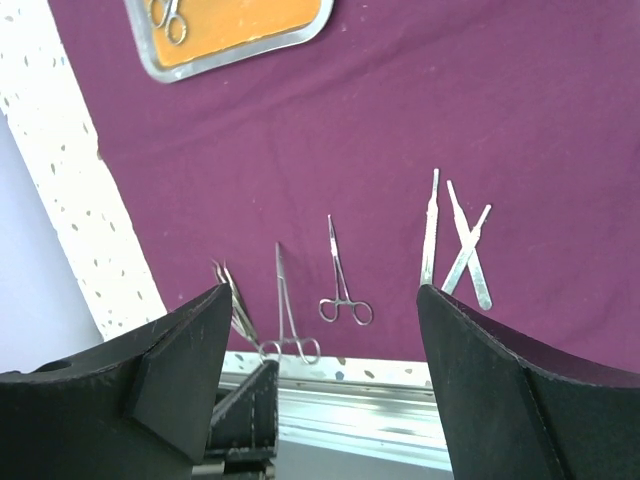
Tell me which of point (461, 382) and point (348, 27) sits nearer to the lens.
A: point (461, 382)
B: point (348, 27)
A
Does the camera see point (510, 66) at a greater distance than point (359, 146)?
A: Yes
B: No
B
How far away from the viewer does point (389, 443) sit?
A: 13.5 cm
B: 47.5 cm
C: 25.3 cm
B
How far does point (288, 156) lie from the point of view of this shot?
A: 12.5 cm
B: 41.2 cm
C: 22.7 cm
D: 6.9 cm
B
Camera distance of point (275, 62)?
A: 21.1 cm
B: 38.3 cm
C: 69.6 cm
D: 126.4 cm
B
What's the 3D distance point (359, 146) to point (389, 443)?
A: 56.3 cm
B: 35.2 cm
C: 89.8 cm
B
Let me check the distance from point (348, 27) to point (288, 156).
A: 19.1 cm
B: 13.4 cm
B
